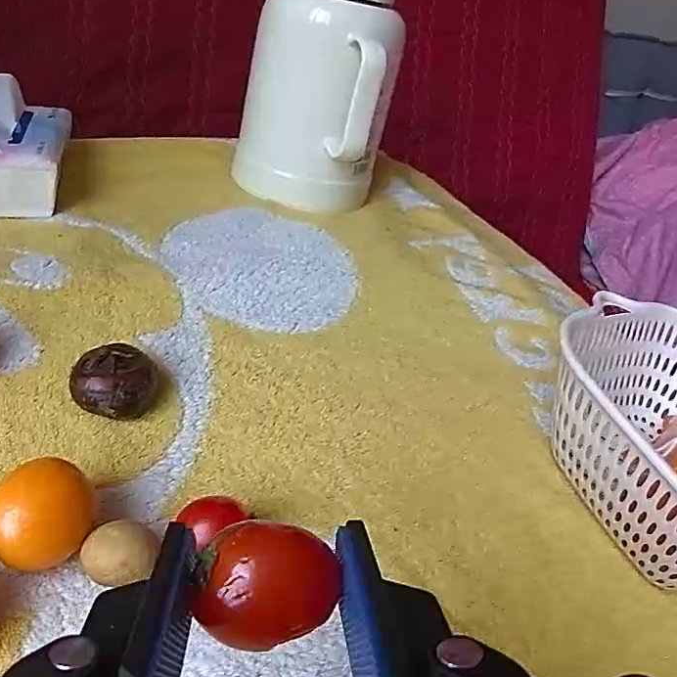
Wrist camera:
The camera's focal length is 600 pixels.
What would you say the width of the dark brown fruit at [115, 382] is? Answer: 4.0 cm
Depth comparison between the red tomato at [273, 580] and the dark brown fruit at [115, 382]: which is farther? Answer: The dark brown fruit
